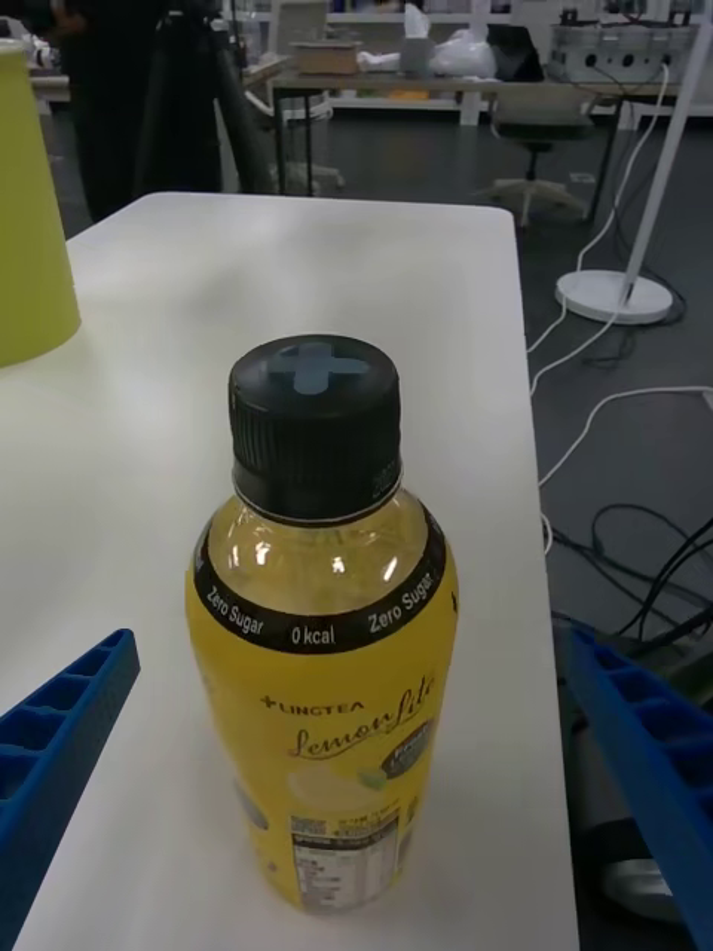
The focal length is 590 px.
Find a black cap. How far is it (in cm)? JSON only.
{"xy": [315, 418], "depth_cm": 9.1}
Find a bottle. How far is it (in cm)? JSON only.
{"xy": [318, 669], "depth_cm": 10.9}
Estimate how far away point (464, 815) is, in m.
0.237
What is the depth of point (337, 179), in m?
3.814
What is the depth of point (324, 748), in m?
0.124
